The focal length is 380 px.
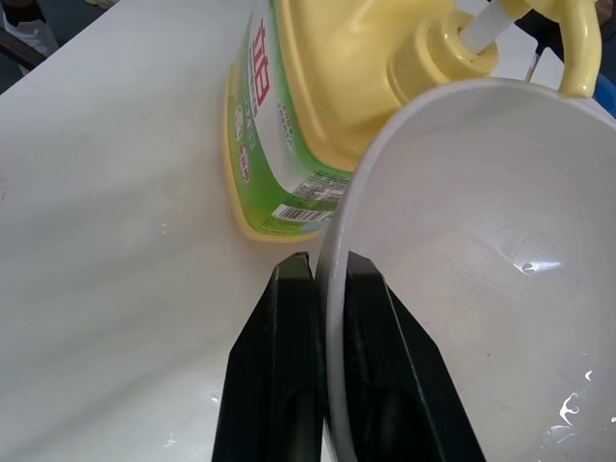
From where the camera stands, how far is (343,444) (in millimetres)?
63

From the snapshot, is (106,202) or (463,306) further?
(106,202)

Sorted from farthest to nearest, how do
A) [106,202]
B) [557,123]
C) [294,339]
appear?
[106,202]
[557,123]
[294,339]

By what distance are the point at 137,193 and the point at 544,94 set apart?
22.7 centimetres

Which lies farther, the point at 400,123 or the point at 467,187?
the point at 467,187

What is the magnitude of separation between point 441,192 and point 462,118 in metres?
0.025

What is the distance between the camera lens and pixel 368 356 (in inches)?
2.38

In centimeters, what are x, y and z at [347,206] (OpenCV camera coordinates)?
(0.9, -0.5, 7.9)

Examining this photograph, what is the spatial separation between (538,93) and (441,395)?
94 millimetres

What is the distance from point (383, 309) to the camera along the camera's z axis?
0.221ft

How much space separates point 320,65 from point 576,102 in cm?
8.7

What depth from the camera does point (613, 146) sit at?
11.5cm

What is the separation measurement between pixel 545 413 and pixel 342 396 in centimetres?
11.1

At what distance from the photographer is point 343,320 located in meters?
0.071

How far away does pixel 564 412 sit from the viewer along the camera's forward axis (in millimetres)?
135

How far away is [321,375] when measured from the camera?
6.1cm

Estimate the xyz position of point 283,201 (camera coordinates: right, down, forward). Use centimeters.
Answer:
(-1.0, -1.5, 20.3)

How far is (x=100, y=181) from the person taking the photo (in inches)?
9.54

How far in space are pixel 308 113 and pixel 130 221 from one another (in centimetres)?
14.8

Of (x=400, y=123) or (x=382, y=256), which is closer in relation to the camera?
(x=400, y=123)

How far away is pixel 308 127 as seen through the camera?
156 millimetres

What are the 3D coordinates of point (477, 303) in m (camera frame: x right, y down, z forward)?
(0.062, 0.026, 0.134)

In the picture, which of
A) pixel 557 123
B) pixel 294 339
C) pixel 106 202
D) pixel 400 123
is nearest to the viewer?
pixel 294 339
